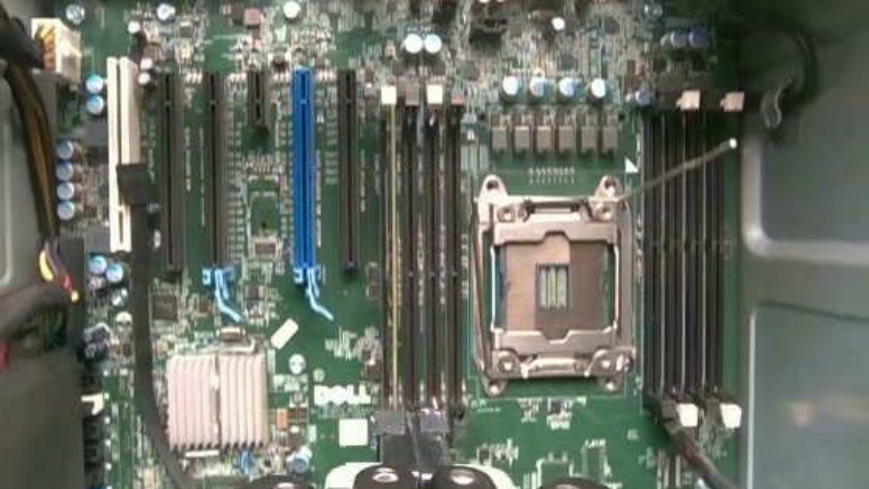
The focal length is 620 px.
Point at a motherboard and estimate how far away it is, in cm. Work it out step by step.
Location: (421, 212)
Edge pixels: (86, 245), (736, 235)
Apparent size = sqrt((736 - 86)**2 + (245 - 235)**2) = 650 px
Actual size ~ 30.6 cm
Distance = focal length * actual size / apparent size = 620 * 30.6 / 650 = 29.2 cm
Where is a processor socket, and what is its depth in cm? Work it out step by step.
Location: (555, 268)
Edge pixels: (551, 197), (554, 378)
Apparent size = sqrt((554 - 551)**2 + (378 - 197)**2) = 181 px
Actual size ~ 8.4 cm
Distance = focal length * actual size / apparent size = 620 * 8.4 / 181 = 28.8 cm
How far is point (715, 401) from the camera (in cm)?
27.5
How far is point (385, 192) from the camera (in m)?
0.282
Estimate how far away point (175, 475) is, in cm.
27.8
